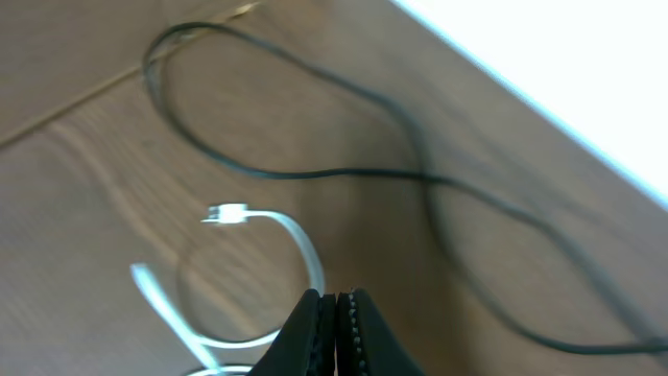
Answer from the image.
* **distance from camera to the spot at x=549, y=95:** 34.7 cm
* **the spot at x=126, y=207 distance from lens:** 24.5 cm
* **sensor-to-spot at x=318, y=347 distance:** 7.1 cm
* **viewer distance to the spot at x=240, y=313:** 23.0 cm
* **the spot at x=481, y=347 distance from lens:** 25.1 cm
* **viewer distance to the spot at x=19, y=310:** 20.8 cm
